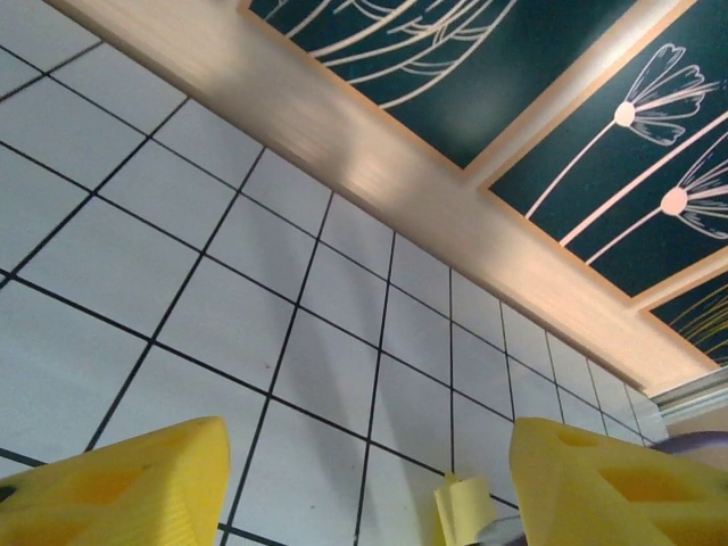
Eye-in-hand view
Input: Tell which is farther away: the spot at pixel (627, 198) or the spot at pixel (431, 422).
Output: The spot at pixel (627, 198).
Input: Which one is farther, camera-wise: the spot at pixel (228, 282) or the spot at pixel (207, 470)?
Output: The spot at pixel (228, 282).
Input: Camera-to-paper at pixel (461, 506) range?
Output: 0.395 metres.
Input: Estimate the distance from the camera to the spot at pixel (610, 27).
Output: 0.447 metres.
